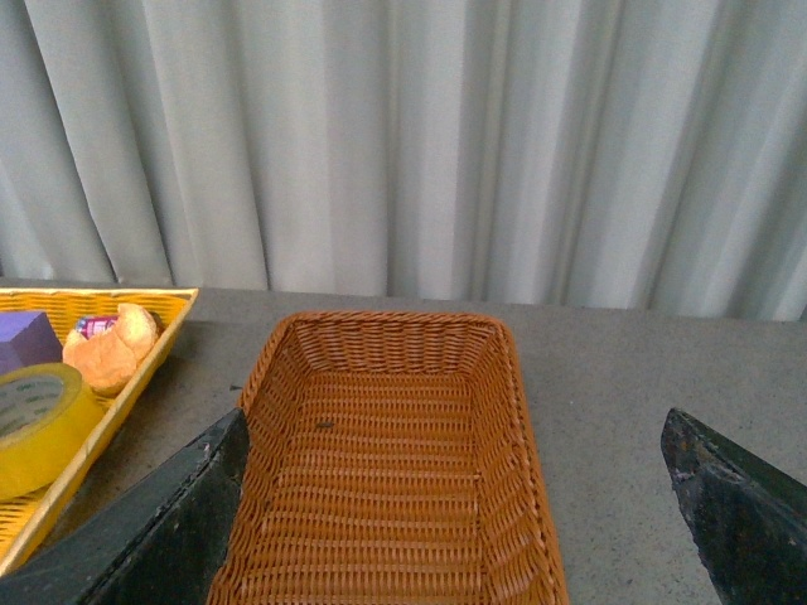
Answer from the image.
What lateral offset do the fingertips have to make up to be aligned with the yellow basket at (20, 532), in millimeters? 256 millimeters left to line up with the yellow basket at (20, 532).
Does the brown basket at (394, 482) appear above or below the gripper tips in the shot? In the shot, the brown basket at (394, 482) is below the gripper tips.
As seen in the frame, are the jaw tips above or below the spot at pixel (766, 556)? In the frame, the jaw tips are above the spot at pixel (766, 556).
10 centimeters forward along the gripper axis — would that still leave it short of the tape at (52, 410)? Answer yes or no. yes
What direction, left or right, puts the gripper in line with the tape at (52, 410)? left
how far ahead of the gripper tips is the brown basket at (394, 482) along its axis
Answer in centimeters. About 21.3 centimeters.
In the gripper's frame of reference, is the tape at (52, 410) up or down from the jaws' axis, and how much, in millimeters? The TCP, moving up or down in the gripper frame to center on the tape at (52, 410), needs to go 216 millimeters down.
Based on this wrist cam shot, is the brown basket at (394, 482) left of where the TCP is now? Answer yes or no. yes
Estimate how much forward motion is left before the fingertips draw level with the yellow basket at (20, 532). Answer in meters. 0.129 meters or so.
